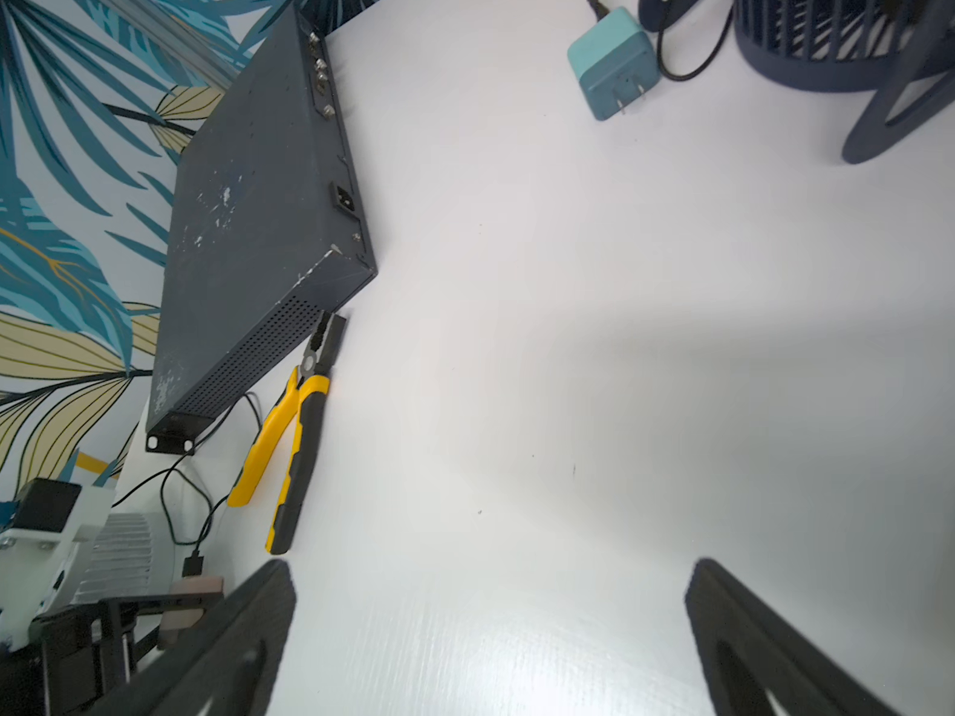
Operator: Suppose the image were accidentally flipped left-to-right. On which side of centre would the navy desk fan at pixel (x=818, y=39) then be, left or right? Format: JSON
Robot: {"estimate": "left"}
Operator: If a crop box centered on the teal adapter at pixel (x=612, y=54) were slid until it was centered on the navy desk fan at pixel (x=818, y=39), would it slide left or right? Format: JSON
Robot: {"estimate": "right"}
